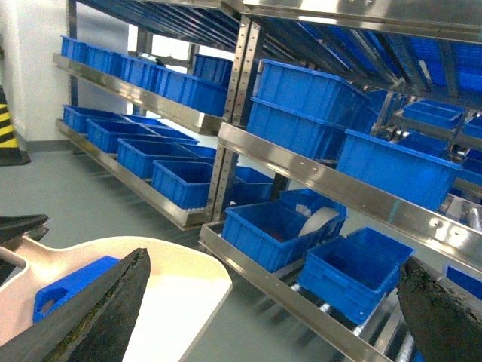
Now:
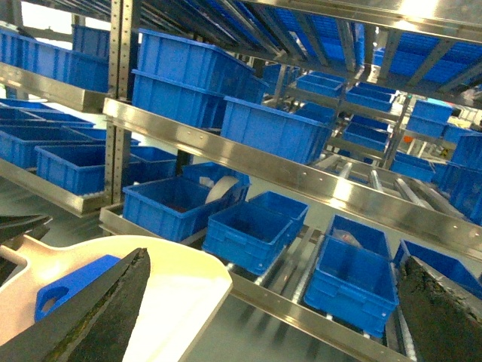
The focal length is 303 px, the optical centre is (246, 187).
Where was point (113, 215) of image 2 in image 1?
[212, 232]
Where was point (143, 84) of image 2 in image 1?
[260, 112]
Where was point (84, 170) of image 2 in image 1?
[192, 186]
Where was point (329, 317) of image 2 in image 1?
out of view
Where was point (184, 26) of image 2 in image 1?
[299, 54]
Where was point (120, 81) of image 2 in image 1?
[236, 106]
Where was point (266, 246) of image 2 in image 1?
[370, 294]
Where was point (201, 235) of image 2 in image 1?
[295, 267]
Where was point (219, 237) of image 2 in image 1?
[317, 274]
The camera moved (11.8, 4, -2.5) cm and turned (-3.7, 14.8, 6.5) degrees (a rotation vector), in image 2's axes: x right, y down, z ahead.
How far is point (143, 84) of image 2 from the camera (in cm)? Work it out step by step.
Same point in image 1: (260, 112)
Lens distortion: small
With the camera's turn undone = (260, 112) rotated by (3.7, -14.8, -6.5) degrees = (170, 92)
Shift in x = 170 - 143 = 27 px
Pixels from centre = 170 - 246 = -76 px
Depth = (focal length * move right - pixels from centre * move ahead) / shift = (303 * 11.8 - (-76) * (-2.5)) / 27 = (3575.4 - 190) / 27 = 3385.4 / 27 = 125.4 cm
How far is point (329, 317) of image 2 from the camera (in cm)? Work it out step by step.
Same point in image 1: out of view, so can't triangulate
Depth ~ 119.7 cm
